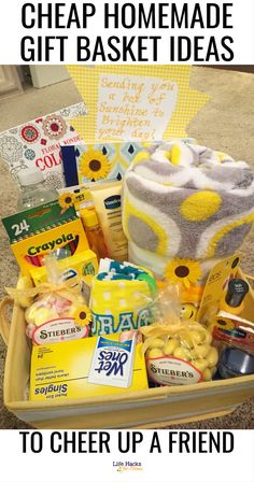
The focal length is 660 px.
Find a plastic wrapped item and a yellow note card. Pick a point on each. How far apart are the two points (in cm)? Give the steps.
Plastic wrapped item: at (177, 344), depth ~ 90.4 cm
Yellow note card: at (135, 101), depth ~ 97.5 cm
Offset in the image plane ~ 35.5 cm
Depth offset = 97.5 - 90.4 = 7.1 cm
Distance = sqrt(offset in the image plane**2 + depth offset**2) = sqrt(35.5**2 + 7.1**2) = 36.2 cm
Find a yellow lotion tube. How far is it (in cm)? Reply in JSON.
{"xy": [111, 218], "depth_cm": 100.1}
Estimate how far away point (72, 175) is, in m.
1.033
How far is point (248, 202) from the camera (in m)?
0.859
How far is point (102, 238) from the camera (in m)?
1.031
